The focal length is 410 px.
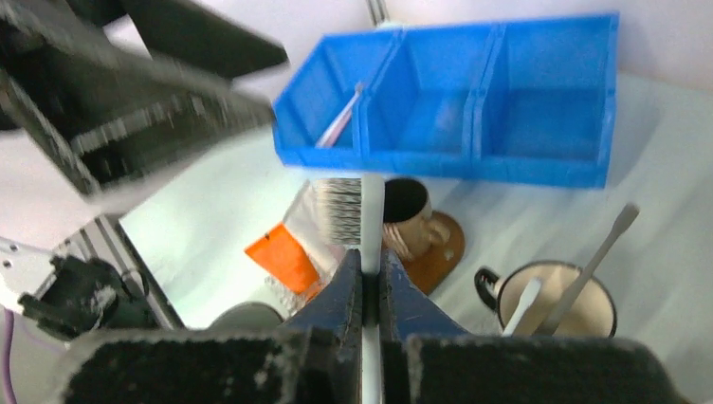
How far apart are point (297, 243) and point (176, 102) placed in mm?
216

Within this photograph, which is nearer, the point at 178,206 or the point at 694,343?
the point at 694,343

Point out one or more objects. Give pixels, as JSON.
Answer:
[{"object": "toothbrush", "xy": [372, 219]}]

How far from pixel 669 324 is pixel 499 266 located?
6.50 inches

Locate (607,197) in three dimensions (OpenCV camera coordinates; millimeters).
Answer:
(297, -5, 467)

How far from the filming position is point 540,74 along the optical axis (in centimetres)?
61.3

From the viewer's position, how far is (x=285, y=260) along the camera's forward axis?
37.6 cm

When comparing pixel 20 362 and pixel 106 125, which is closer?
pixel 106 125

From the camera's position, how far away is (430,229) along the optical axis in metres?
0.412

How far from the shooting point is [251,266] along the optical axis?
576 mm

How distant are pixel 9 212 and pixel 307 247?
1.976 ft

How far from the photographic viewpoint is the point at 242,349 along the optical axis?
0.109 ft

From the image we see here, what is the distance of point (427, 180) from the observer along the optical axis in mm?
573

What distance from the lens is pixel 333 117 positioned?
29.47 inches

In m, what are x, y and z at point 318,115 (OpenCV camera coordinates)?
(-0.066, -0.152, 0.722)

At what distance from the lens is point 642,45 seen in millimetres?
593

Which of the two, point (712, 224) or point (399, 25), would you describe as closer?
point (712, 224)
